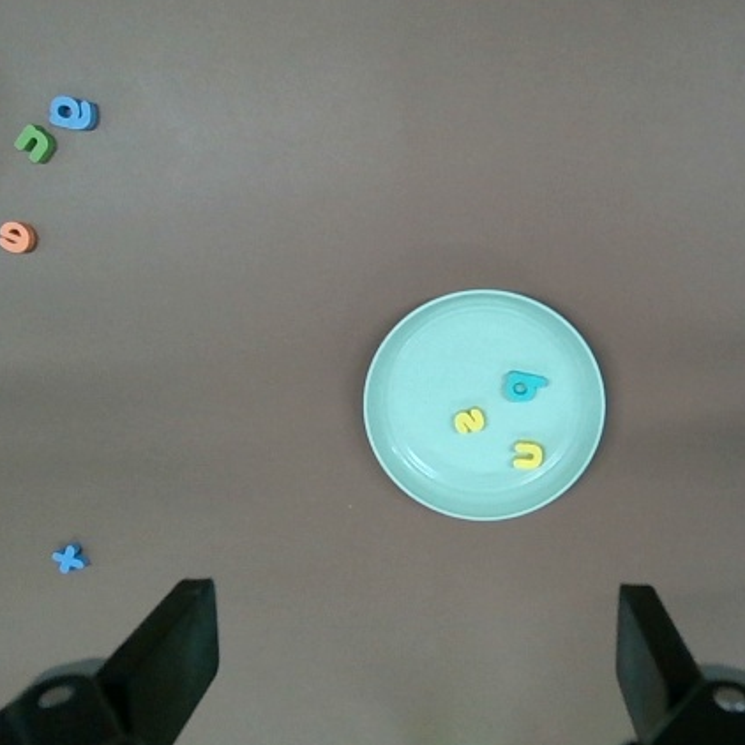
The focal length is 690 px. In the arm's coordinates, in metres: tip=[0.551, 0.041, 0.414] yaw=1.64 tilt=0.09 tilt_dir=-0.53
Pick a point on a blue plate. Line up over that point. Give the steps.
Blue plate: at (493, 352)
Where the gripper would land: (476, 327)
Gap right in the picture ≈ 0.014 m
Gap up in the picture ≈ -0.021 m
Picture right, in the arm's axes = (cos(yaw), sin(yaw)) = (cos(1.64), sin(1.64)) = (-0.069, 0.998)
Picture up, in the arm's axes = (-sin(yaw), cos(yaw)) = (-0.998, -0.069)
Move = gap right × picture right + gap up × picture up = 0.014 × (-0.069, 0.998) + (-0.021) × (-0.998, -0.069) = (0.020, 0.015) m
Goal = tip + move = (0.551, 0.041) + (0.020, 0.015) = (0.571, 0.056) m
Distance to move = √(0.020² + 0.015²) = 0.025 m
Already lined up (within 0.02 m)? 0.025 ≥ 0.02, so no
